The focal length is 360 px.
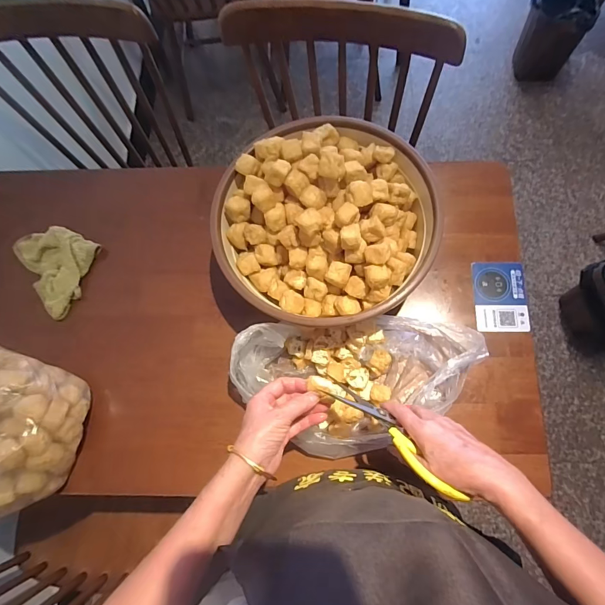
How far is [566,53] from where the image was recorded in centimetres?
151.0

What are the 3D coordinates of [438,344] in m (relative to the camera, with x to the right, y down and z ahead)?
(0.228, 0.072, 0.575)

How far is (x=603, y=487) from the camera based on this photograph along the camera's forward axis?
113.1 cm

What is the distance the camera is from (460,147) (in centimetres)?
157.2

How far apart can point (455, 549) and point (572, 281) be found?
4.922 ft

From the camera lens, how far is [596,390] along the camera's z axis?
1219mm

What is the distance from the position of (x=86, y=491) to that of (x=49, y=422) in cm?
14.2

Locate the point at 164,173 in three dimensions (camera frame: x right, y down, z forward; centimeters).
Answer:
(-26.2, -24.7, 73.8)

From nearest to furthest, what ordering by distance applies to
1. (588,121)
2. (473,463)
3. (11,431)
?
1. (473,463)
2. (11,431)
3. (588,121)

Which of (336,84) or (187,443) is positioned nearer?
(187,443)

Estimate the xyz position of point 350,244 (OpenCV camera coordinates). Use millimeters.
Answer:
(69, -78, 496)

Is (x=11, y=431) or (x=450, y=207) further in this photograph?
(x=450, y=207)

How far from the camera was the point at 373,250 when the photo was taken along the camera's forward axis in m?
0.51

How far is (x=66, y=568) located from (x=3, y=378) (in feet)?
1.98

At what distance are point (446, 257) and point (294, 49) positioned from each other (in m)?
0.52

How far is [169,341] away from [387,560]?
0.52 meters

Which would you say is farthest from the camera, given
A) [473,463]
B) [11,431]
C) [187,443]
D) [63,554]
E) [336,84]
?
[63,554]

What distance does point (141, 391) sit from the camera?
0.65 metres

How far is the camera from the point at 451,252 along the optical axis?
2.102ft

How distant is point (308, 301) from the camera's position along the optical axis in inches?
21.38

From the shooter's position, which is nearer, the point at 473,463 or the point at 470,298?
the point at 473,463

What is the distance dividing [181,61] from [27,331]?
1385 mm

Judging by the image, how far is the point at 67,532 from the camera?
2.929ft
